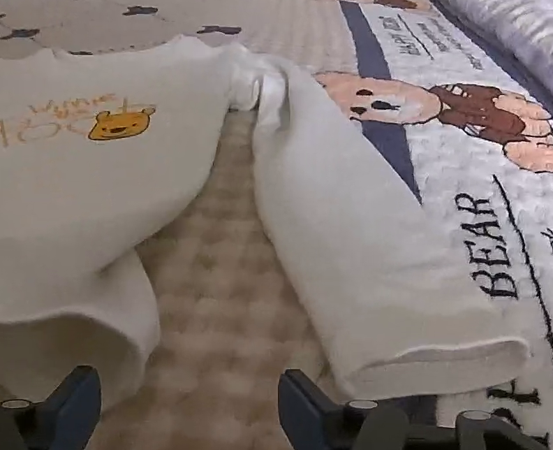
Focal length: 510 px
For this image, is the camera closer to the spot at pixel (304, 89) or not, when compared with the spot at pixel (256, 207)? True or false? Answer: false
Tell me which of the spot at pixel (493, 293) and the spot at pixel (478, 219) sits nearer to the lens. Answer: the spot at pixel (493, 293)
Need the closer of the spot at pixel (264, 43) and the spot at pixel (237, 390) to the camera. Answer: the spot at pixel (237, 390)
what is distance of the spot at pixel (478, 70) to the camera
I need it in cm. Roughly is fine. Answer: 56 centimeters
